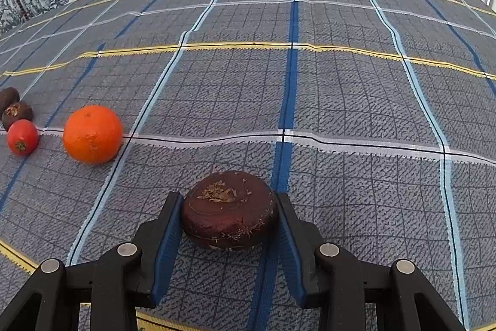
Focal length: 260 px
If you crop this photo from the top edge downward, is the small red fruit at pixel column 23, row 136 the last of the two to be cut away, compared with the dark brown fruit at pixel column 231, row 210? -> no
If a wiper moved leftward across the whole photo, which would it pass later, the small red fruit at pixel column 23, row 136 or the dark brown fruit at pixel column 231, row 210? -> the small red fruit
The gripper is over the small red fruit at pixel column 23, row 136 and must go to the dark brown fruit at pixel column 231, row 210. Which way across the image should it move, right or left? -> right
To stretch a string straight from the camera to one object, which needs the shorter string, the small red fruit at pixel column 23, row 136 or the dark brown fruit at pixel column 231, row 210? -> the dark brown fruit
